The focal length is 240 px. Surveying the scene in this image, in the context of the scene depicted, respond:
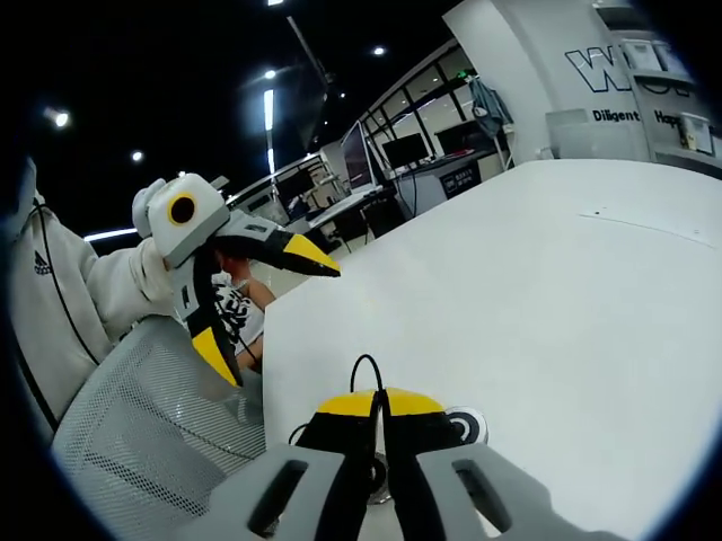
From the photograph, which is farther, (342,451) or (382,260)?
(382,260)

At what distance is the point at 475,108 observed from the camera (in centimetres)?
175.7

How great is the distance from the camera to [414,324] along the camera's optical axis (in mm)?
277

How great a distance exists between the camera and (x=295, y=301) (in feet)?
1.684

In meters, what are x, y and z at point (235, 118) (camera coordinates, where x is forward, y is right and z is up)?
(2.565, -2.056, 2.377)

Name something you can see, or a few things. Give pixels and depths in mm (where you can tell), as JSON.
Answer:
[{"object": "metal wheel", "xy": [463, 424], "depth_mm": 127}, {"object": "rubber ring", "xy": [363, 356]}]

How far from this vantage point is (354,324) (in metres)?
0.332

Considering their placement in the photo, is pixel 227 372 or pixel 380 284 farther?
pixel 380 284

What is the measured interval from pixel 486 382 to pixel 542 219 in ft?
1.131

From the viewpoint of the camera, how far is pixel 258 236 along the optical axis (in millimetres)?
185

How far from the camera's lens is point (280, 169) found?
5.188m

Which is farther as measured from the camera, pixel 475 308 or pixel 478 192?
pixel 478 192

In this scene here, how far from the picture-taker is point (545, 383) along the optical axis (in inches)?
5.24

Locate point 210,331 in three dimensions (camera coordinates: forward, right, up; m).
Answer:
(0.148, -0.123, -0.042)

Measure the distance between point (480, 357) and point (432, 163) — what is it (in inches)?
98.15

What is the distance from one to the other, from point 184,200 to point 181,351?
0.210 meters

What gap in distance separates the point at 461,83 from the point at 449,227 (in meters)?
3.563

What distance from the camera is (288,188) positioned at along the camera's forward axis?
11.204ft
